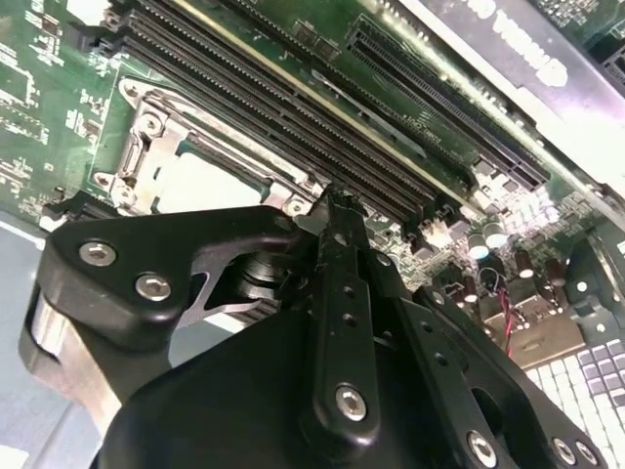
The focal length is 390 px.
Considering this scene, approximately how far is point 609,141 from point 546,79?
0.68 inches

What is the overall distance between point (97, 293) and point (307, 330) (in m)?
0.041

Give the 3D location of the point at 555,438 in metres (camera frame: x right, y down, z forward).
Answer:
(0.049, 0.041, 0.077)

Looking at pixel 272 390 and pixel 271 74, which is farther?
pixel 271 74

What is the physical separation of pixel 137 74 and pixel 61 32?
0.094 feet

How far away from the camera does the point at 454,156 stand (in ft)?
0.497

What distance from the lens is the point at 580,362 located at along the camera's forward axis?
163 millimetres

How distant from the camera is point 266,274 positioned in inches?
4.30

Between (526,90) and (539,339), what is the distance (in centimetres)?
15.7

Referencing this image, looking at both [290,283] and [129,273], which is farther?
[290,283]

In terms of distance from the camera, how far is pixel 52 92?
0.157 meters

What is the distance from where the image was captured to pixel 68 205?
0.615 feet

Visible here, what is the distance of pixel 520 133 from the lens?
0.068m

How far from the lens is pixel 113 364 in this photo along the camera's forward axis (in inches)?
2.57

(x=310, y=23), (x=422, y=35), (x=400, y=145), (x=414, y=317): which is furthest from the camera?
(x=400, y=145)

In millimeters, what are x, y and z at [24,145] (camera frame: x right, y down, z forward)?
(-133, -41, 179)

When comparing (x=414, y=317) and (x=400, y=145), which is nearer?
(x=414, y=317)

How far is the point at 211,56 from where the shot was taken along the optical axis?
13.6 centimetres

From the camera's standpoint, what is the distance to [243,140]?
6.23 inches

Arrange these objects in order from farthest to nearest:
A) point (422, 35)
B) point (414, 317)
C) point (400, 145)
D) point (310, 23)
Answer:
point (400, 145) > point (310, 23) > point (414, 317) > point (422, 35)

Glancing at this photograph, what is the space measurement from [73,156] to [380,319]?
162mm

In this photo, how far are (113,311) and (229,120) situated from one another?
0.344 ft

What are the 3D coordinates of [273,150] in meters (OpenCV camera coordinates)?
(-0.015, -0.034, 0.160)
